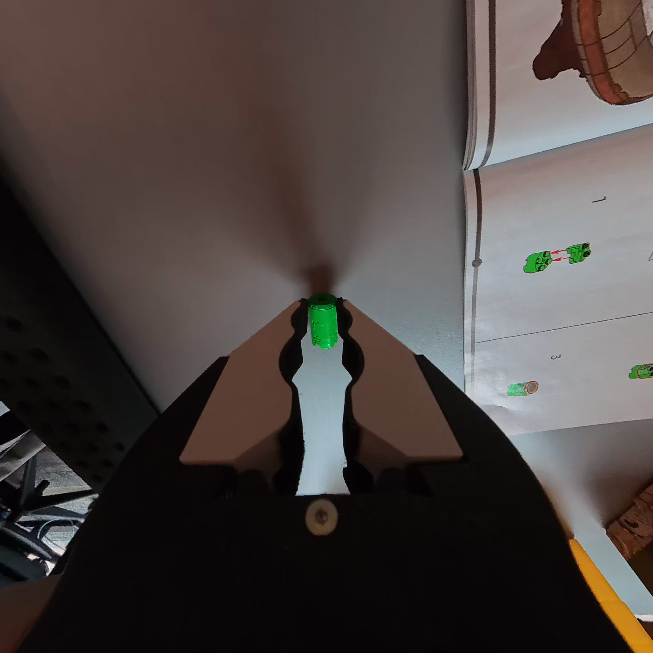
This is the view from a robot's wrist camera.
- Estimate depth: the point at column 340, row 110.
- 0.117 m.
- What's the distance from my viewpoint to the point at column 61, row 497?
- 1.395 m.
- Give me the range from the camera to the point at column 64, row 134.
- 0.125 m.
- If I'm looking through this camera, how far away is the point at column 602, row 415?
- 0.200 m.
